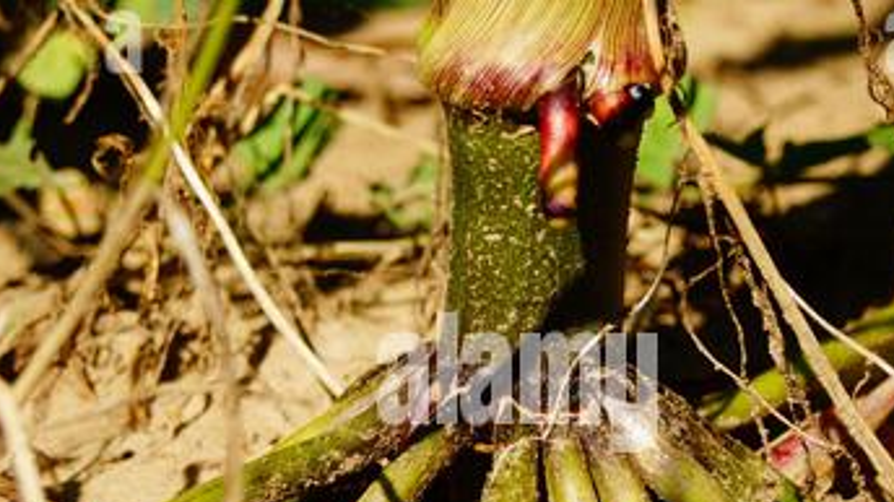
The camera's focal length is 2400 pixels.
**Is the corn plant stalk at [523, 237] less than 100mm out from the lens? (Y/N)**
N

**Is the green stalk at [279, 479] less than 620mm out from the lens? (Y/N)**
Y

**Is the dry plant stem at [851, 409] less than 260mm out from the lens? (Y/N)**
N

